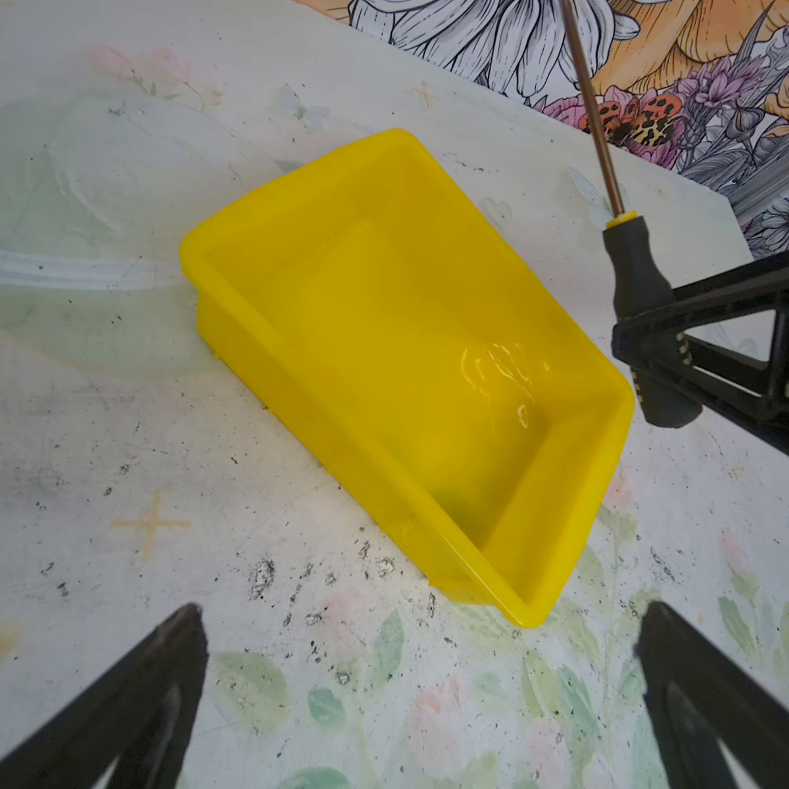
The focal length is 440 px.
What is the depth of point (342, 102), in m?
0.393
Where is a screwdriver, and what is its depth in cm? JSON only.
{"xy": [645, 291], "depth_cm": 19.8}
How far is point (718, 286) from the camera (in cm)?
17.7
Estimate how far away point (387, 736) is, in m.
0.235
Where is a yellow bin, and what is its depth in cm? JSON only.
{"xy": [377, 313], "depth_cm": 32.4}
